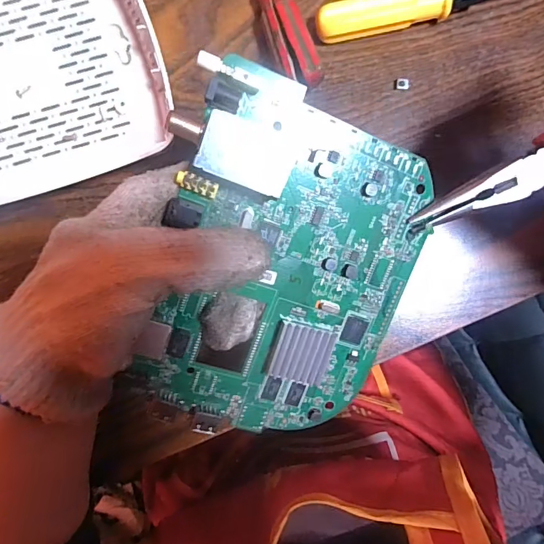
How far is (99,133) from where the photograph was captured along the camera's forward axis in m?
0.26

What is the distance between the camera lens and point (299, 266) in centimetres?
20.5

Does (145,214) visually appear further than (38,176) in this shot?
No

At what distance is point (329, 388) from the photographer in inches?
8.76

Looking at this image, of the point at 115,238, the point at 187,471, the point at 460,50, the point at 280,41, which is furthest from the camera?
the point at 187,471

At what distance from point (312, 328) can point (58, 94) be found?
20.1 cm

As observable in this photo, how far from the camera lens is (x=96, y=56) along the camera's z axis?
10.24 inches

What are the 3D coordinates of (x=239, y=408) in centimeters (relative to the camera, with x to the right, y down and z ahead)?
(-1.6, 6.9, 21.7)

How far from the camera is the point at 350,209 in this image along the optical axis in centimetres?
20.3

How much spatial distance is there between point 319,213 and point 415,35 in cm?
16.1

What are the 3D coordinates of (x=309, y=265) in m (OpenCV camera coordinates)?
(0.018, -0.003, 0.206)

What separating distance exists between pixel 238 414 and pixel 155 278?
3.59 inches

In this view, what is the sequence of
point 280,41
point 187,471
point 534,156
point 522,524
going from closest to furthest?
point 534,156
point 280,41
point 187,471
point 522,524

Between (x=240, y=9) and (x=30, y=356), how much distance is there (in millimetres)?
231

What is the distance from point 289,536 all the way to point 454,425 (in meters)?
0.21

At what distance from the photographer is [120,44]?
260 mm

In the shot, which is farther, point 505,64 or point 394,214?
point 505,64

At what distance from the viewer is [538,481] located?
51.5 cm

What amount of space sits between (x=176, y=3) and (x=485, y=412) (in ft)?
1.84

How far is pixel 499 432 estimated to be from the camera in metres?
0.54

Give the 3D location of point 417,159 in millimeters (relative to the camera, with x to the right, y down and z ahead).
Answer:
(69, -53, 204)

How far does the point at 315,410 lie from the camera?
22.3 cm

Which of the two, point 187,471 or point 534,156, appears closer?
point 534,156
